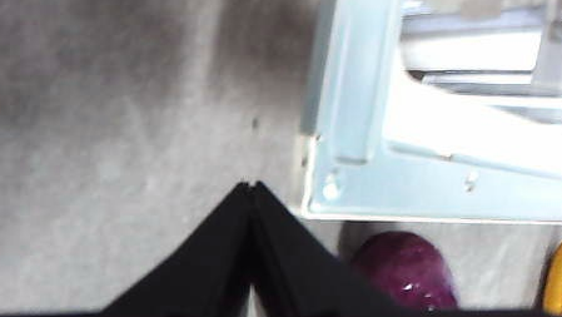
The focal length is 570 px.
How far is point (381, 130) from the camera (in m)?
0.15
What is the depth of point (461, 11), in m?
0.28
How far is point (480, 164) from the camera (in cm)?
19.9
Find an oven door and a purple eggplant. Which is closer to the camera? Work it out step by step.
Oven door: pixel (353, 35), depth ≈ 14.0 cm
Purple eggplant: pixel (406, 267), depth ≈ 21.3 cm
Comparison: 14.0 < 21.3
Closer to the camera: oven door
